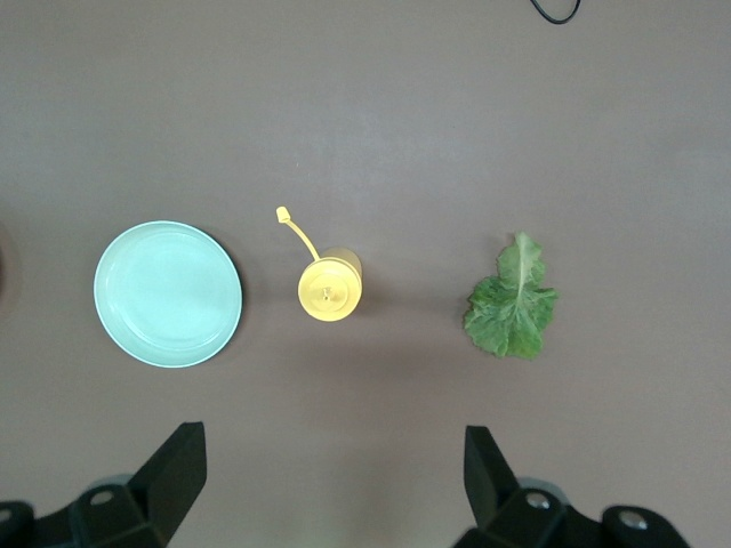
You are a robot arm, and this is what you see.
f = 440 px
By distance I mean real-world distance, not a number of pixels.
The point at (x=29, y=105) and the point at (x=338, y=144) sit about 40.9 centimetres from each other.
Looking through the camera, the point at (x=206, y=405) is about 63.0 centimetres away.
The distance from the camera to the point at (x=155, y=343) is 60.7 centimetres.
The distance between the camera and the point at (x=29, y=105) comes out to 57.4 centimetres.
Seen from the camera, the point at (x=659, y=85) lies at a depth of 55.4 centimetres.
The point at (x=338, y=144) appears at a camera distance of 57.4 centimetres.
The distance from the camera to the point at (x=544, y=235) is 58.6 centimetres.
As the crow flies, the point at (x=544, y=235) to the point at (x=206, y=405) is 52.6 centimetres.
